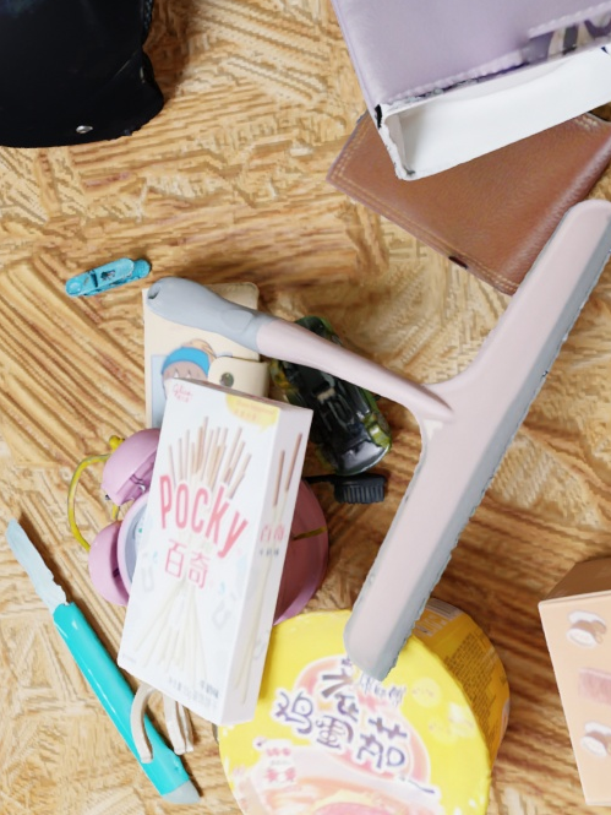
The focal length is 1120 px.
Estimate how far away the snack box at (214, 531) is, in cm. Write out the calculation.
Edge pixels: (244, 395), (185, 707)
True span ≈ 15.9 cm
Apparent span = √((244 − 185)² + (707 − 395)²) = 318 px
Depth = focal length × true span / apparent span = 1120 × 15.9 / 318 = 56.0 cm
